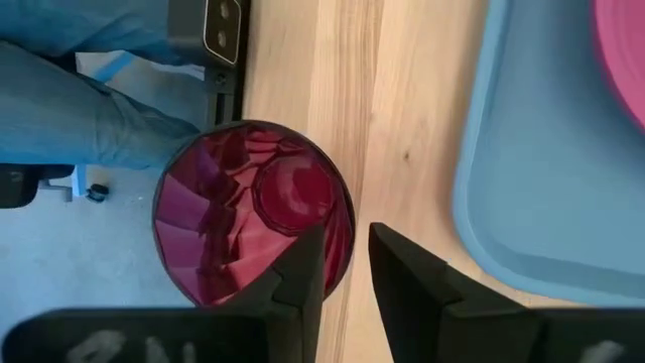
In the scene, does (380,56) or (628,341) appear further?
(380,56)

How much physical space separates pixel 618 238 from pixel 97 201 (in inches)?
48.42

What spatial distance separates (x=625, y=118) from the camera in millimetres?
210

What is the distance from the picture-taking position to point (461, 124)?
228 millimetres

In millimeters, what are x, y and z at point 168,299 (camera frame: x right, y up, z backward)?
(-493, -384, -1051)

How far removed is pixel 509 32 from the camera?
217mm

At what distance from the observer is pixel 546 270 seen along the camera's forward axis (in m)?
0.217

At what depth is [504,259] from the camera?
0.221 metres

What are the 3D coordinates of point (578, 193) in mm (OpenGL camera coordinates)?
(173, -8, -217)

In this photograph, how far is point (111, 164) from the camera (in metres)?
0.574

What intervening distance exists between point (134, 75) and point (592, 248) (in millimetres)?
1143

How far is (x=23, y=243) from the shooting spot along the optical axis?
113.3 centimetres

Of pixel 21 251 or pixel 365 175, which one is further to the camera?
pixel 21 251

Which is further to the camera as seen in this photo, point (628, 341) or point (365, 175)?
point (365, 175)

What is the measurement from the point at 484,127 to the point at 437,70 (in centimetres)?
5.1

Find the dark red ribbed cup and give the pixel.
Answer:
(252, 227)

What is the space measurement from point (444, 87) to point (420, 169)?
0.196ft

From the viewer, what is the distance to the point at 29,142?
46.0 cm
